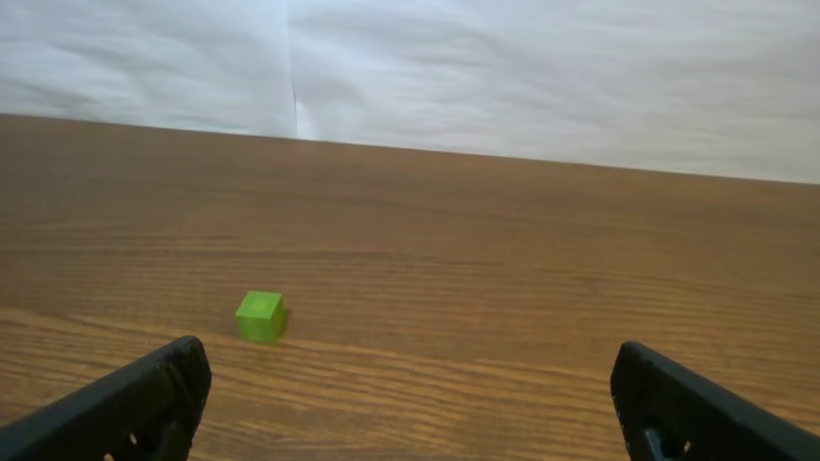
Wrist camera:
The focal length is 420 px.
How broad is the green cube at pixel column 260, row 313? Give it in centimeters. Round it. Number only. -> 3
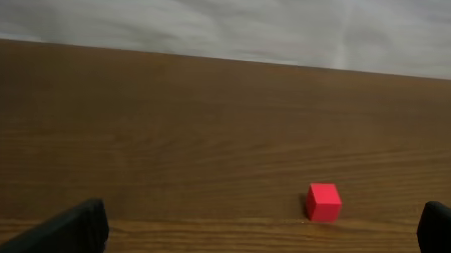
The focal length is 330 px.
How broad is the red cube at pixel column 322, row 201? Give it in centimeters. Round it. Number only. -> 3
